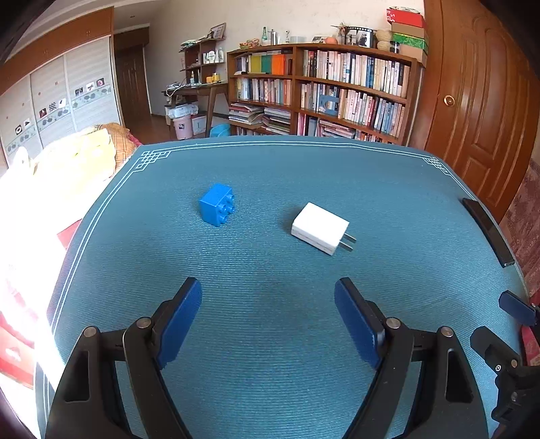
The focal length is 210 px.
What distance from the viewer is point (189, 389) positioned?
0.107 meters

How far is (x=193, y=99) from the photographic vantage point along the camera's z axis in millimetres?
2471

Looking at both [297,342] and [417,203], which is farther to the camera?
[417,203]

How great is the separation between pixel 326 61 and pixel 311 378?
1525mm

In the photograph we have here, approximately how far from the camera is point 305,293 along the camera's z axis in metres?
0.167

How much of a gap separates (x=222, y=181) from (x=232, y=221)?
8.3 cm

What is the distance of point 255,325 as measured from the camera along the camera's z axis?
0.148m

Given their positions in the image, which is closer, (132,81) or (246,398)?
(246,398)

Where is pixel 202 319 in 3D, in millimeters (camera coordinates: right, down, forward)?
(-51, 75, 148)

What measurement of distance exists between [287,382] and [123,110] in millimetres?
4692

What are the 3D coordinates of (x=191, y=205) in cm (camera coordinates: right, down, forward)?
(-9.3, -2.5, 24.4)

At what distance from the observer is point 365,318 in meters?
0.076

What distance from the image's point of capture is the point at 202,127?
101.27 inches

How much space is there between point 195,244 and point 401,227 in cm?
24.4

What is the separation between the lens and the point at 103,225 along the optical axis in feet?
0.715

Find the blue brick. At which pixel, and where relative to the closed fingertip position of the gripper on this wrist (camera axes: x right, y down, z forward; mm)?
(217, 204), offset (-47, -55, 63)

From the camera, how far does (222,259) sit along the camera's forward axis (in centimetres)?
19.0

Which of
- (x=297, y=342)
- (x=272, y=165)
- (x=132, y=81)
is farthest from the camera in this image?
(x=132, y=81)
